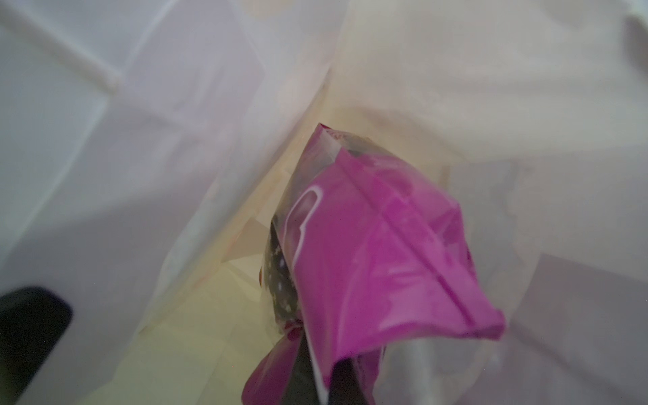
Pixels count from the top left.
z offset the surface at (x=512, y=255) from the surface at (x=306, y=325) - 16.0 cm
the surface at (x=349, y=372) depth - 6.5 cm
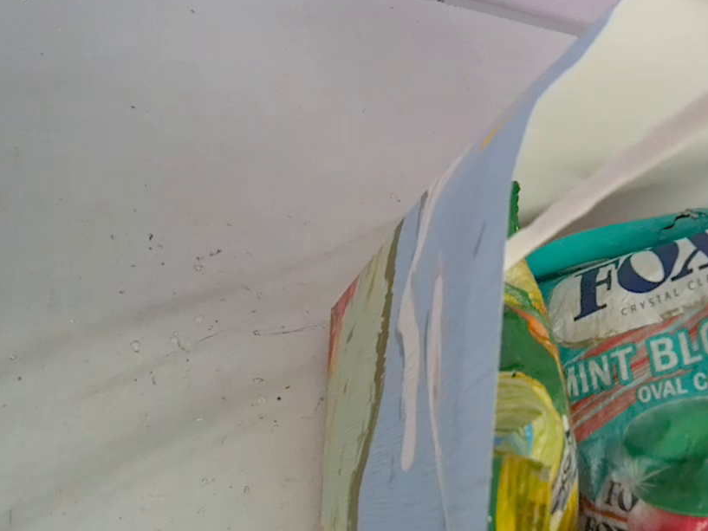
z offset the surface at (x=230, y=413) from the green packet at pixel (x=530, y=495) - 19.9 cm
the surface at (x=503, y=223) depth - 10.0 cm
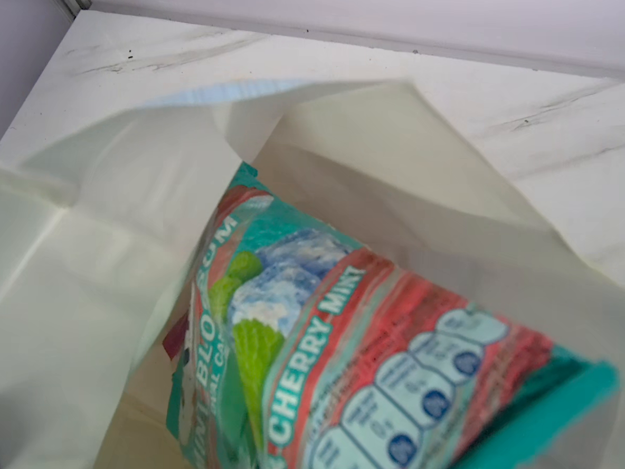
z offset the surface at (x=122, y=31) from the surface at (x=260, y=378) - 42.2 cm
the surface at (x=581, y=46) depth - 39.6 cm
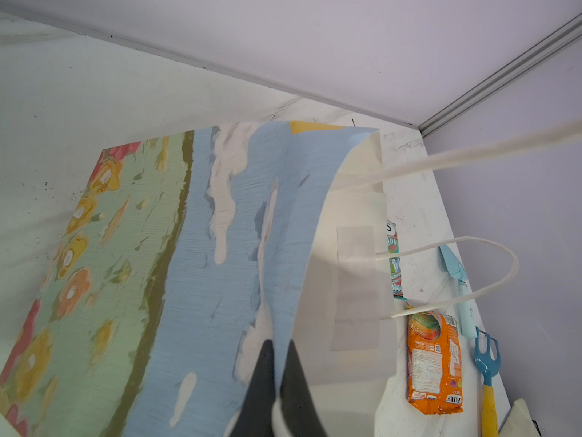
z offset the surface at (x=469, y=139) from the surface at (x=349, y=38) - 23.9 cm
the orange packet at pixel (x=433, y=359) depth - 44.9 cm
